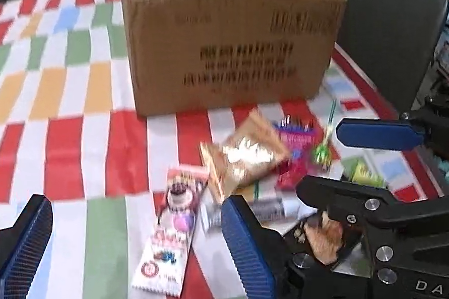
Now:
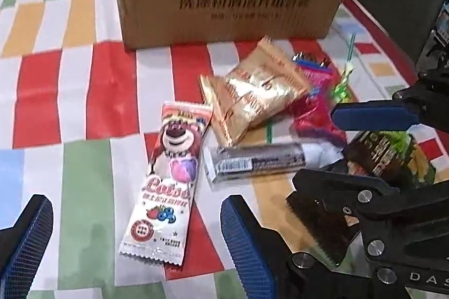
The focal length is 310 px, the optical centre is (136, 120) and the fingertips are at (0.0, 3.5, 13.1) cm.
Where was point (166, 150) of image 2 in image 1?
[170, 206]
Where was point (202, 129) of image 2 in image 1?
[200, 189]
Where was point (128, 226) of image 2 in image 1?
[138, 266]
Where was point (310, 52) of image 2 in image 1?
[297, 116]
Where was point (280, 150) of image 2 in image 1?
[264, 205]
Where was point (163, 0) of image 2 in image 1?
[169, 79]
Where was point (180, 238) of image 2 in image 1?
[179, 275]
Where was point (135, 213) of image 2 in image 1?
[144, 256]
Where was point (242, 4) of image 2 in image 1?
[237, 79]
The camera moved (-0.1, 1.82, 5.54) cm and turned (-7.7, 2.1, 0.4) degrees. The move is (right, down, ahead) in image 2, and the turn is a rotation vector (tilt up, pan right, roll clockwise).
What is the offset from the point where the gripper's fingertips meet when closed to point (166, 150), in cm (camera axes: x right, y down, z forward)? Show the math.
Match in image 1: (170, 206)
Lens distortion: too large to triangulate
Estimated depth ≈ 21.5 cm
Right of the camera = (x − centre x) × depth ÷ focal length = (166 − 136) × 21.5 ÷ 310 = 2.1 cm
Down from the camera = (y − centre y) × depth ÷ focal length = (150 − 120) × 21.5 ÷ 310 = 2.1 cm
From the fingertips = (right, down, depth) − fingertips = (2.1, 2.1, 21.5) − (0.0, 3.5, 13.1) = (2.1, -1.4, 8.4) cm
Would the fingertips close on that exact spot? no
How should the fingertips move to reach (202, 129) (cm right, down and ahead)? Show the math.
Match in image 1: (200, 189)
Lens distortion: too large to triangulate
Estimated depth ≈ 22.5 cm
Right of the camera = (x − centre x) × depth ÷ focal length = (202 − 136) × 22.5 ÷ 310 = 4.8 cm
Down from the camera = (y − centre y) × depth ÷ focal length = (129 − 120) × 22.5 ÷ 310 = 0.7 cm
From the fingertips = (right, down, depth) − fingertips = (4.8, 0.7, 22.5) − (0.0, 3.5, 13.1) = (4.8, -2.8, 9.4) cm
Would the fingertips close on that exact spot? no
